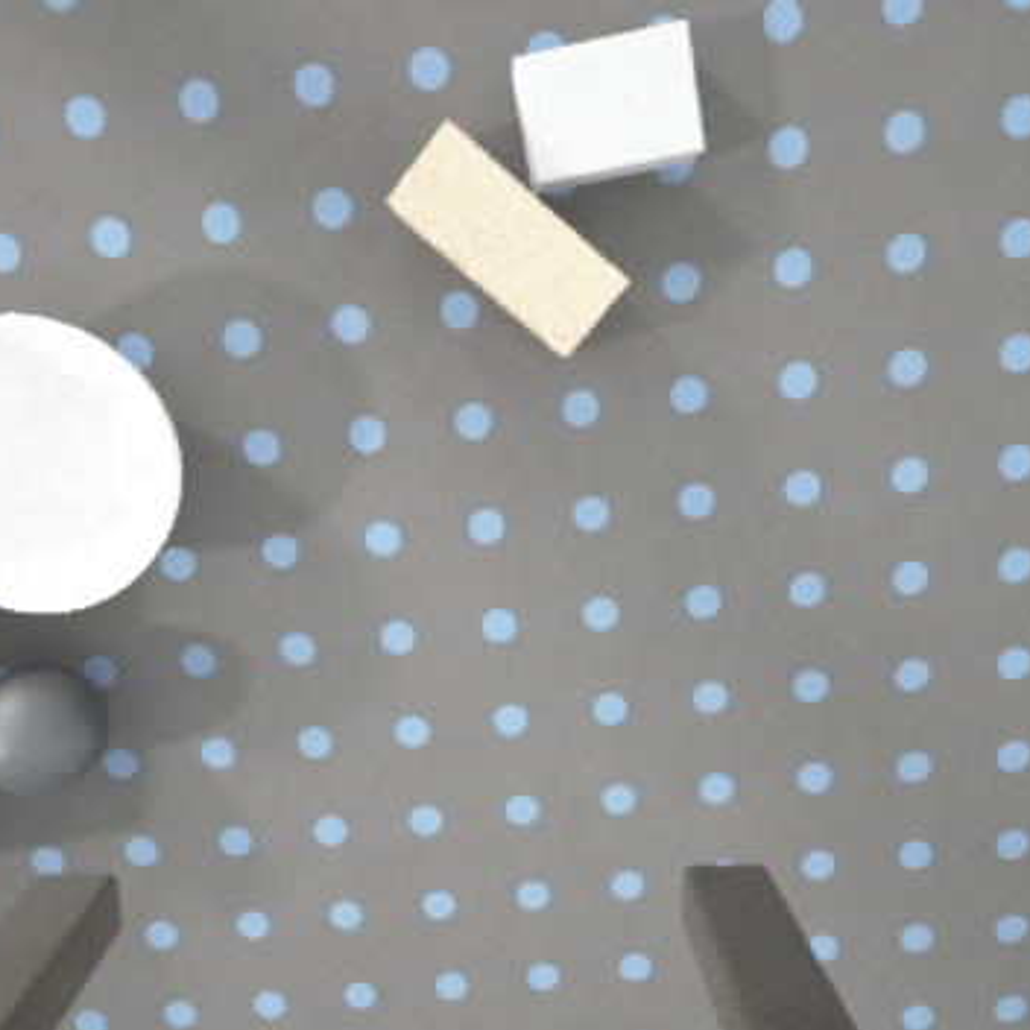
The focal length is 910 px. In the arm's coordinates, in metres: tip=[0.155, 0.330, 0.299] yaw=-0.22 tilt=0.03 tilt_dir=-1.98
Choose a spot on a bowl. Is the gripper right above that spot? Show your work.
Bowl: at (27, 463)
Spot straight below the gripper: (462, 507)
Offset right in the image ~ -0.157 m
Offset up in the image ~ 0.019 m
Image right, in the arm's axes = (cos(yaw), sin(yaw)) = (cos(-0.22), sin(-0.22)) = (0.976, -0.218)
Image up, in the arm's axes = (-sin(yaw), cos(yaw)) = (0.218, 0.976)
Move = offset right * image right + offset up * image up = -0.157 * (0.976, -0.218) + 0.019 * (0.218, 0.976) = (-0.149, 0.053) m
Goal = tip + move = (0.155, 0.330) + (-0.149, 0.053) = (0.006, 0.383) m
Length of the move = sqrt((-0.149)**2 + 0.053**2) = 0.158 m
Lined up (within 0.02 m)? 0.158 >= 0.02, so no
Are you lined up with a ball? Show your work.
Ball: at (39, 730)
Spot straight below the gripper: (462, 507)
Offset right in the image ~ -0.145 m
Offset up in the image ~ -0.067 m
Image right, in the arm's axes = (cos(yaw), sin(yaw)) = (cos(-0.22), sin(-0.22)) = (0.976, -0.218)
Image up, in the arm's axes = (-sin(yaw), cos(yaw)) = (0.218, 0.976)
Move = offset right * image right + offset up * image up = -0.145 * (0.976, -0.218) + (-0.067) * (0.218, 0.976) = (-0.156, -0.034) m
Goal = tip + move = (0.155, 0.330) + (-0.156, -0.034) = (-0.001, 0.296) m
Length of the move = sqrt((-0.156)**2 + (-0.034)**2) = 0.160 m
Lined up (within 0.02 m)? 0.160 >= 0.02, so no
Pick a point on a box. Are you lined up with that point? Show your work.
Box: at (507, 241)
Spot straight below the gripper: (462, 507)
Offset right in the image ~ 0.017 m
Offset up in the image ~ 0.090 m
Image right, in the arm's axes = (cos(yaw), sin(yaw)) = (cos(-0.22), sin(-0.22)) = (0.976, -0.218)
Image up, in the arm's axes = (-sin(yaw), cos(yaw)) = (0.218, 0.976)
Move = offset right * image right + offset up * image up = 0.017 * (0.976, -0.218) + 0.090 * (0.218, 0.976) = (0.036, 0.084) m
Goal = tip + move = (0.155, 0.330) + (0.036, 0.084) = (0.191, 0.414) m
Length of the move = sqrt(0.036**2 + 0.084**2) = 0.091 m
Lined up (within 0.02 m)? 0.091 >= 0.02, so no
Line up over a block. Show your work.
Block: at (610, 106)
Spot straight below the gripper: (462, 507)
Offset right in the image ~ 0.050 m
Offset up in the image ~ 0.130 m
Image right, in the arm's axes = (cos(yaw), sin(yaw)) = (cos(-0.22), sin(-0.22)) = (0.976, -0.218)
Image up, in the arm's axes = (-sin(yaw), cos(yaw)) = (0.218, 0.976)
Move = offset right * image right + offset up * image up = 0.050 * (0.976, -0.218) + 0.130 * (0.218, 0.976) = (0.077, 0.116) m
Goal = tip + move = (0.155, 0.330) + (0.077, 0.116) = (0.232, 0.446) m
Length of the move = sqrt(0.077**2 + 0.116**2) = 0.139 m
Lined up before moving (within 0.02 m)? 0.139 >= 0.02, so no
